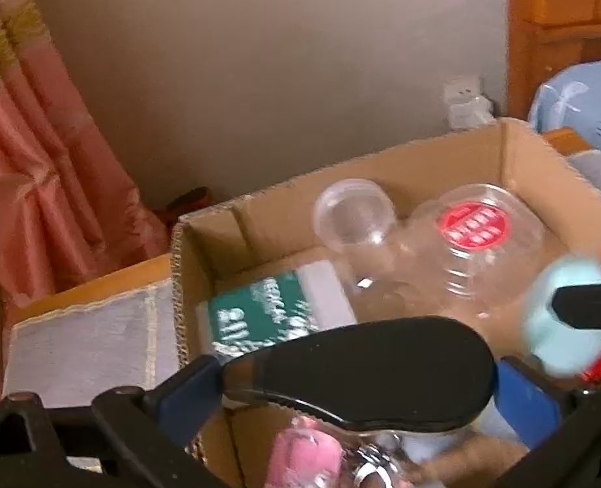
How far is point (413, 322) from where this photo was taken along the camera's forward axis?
0.15 m

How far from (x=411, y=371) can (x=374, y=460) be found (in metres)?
0.11

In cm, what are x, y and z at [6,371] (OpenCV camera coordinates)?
(-25.3, 10.5, 34.7)

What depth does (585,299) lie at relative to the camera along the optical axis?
0.14m

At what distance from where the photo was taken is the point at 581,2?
59.1 centimetres

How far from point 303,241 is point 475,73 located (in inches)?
28.24

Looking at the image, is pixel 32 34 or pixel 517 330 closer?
pixel 517 330

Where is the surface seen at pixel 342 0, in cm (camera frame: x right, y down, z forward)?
(6.1, -41.0, 74.5)

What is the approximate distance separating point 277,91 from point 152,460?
826 mm

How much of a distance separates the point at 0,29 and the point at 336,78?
22.83 inches

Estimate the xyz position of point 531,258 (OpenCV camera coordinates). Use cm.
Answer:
(13.2, 0.8, 25.6)

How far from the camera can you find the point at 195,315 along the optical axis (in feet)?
0.89

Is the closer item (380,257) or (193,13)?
(380,257)

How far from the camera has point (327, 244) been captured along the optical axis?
1.066 feet

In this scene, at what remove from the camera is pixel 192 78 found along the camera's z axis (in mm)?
788

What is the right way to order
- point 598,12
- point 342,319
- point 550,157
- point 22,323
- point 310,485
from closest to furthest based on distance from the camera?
1. point 310,485
2. point 342,319
3. point 550,157
4. point 22,323
5. point 598,12

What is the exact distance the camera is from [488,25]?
2.642 feet

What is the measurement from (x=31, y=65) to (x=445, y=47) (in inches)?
27.65

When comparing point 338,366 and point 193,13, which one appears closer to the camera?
point 338,366

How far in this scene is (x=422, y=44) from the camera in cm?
82.3

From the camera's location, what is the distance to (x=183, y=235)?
306 millimetres

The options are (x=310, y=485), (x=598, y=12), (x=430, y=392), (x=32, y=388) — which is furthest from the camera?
(x=598, y=12)

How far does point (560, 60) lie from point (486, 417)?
68.0cm
